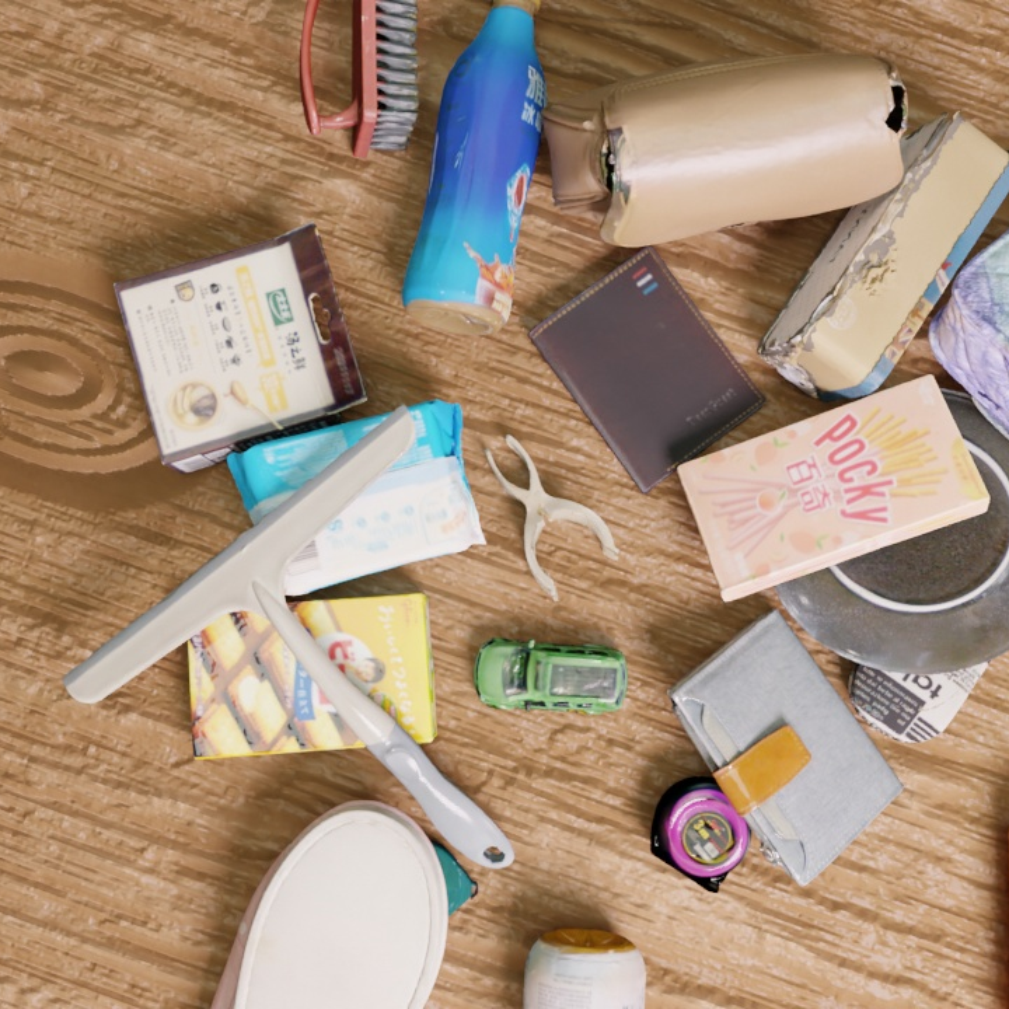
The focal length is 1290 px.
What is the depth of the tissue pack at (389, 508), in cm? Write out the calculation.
Edge pixels: (238, 491), (463, 429)
Actual size ≈ 13.6 cm
Size in pixels = √((463 - 238)² + (491 - 429)²) = 233 px
Distance from the camera = focal length × actual size / size in pixels = 1290 × 13.6 / 233 = 75.3 cm
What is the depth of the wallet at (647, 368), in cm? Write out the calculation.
Edge pixels: (586, 288), (705, 450)
Actual size ≈ 12.3 cm
Size in pixels = √((705 - 586)² + (450 - 288)²) = 201 px
Distance from the camera = focal length × actual size / size in pixels = 1290 × 12.3 / 201 = 78.9 cm
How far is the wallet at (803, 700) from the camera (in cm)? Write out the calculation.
Edge pixels: (715, 653), (850, 843)
Actual size ≈ 13.3 cm
Size in pixels = √((850 - 715)² + (843 - 653)²) = 233 px
Distance from the camera = focal length × actual size / size in pixels = 1290 × 13.3 / 233 = 73.6 cm
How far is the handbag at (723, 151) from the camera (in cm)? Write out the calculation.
Edge pixels: (552, 178), (906, 114)
Actual size ≈ 20.5 cm
Size in pixels = √((906 - 552)² + (178 - 114)²) = 360 px
Distance from the camera = focal length × actual size / size in pixels = 1290 × 20.5 / 360 = 73.5 cm
